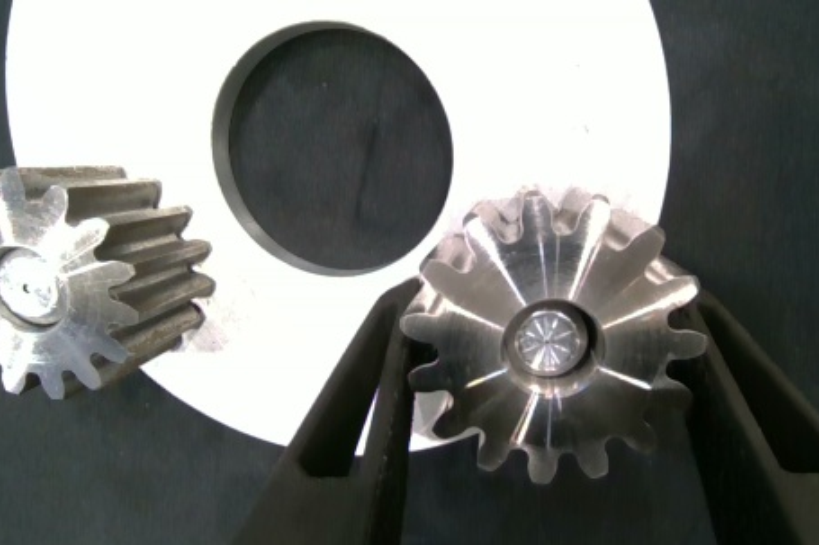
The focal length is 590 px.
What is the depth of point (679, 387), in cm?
9.6
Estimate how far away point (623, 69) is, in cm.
11.5
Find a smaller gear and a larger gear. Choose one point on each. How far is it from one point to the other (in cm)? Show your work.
Smaller gear: pixel (65, 281), depth ≈ 10.2 cm
Larger gear: pixel (553, 294), depth ≈ 9.2 cm
Gap in the image plane ≈ 8.5 cm
Depth gap = 10.2 − 9.2 = 1.0 cm
Total distance = √(gap in the image plane² + depth gap²) = √(8.5² + 1.0²) = 8.6 cm
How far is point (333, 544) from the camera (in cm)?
6.8
